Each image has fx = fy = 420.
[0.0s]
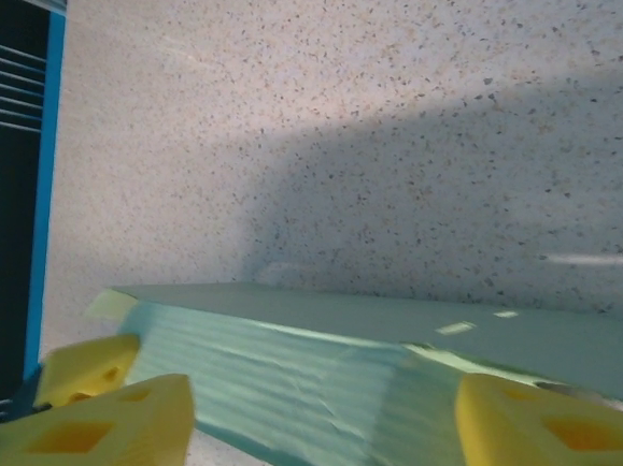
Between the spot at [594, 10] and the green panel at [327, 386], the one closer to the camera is the green panel at [327, 386].
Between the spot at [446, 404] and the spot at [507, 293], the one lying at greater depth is the spot at [507, 293].
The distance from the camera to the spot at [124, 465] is 6 centimeters.
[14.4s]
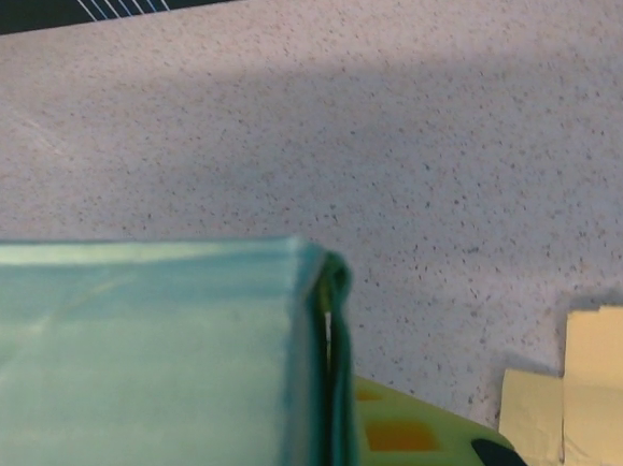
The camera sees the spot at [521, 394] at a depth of 24 centimeters.
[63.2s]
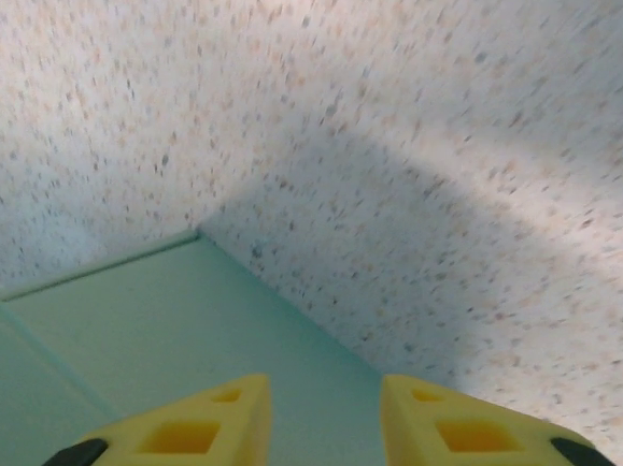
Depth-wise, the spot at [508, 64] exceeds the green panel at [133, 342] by 4 centimeters.
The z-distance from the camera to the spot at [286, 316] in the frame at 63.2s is 19 centimeters.
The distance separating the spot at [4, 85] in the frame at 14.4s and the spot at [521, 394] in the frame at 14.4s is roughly 66 centimeters.
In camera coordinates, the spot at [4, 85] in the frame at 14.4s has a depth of 54 centimeters.
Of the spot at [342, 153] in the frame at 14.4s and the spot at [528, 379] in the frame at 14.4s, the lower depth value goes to the spot at [528, 379] in the frame at 14.4s.
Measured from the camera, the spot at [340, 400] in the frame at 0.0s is 10 centimeters away.
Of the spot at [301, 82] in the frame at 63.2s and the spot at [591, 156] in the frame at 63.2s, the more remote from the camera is the spot at [301, 82] in the frame at 63.2s.
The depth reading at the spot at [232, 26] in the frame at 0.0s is 36 centimeters.
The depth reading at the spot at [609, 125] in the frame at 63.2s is 16 centimeters.
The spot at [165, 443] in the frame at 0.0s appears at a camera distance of 8 centimeters.
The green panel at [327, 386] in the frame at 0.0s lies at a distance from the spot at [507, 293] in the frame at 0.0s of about 14 centimeters.
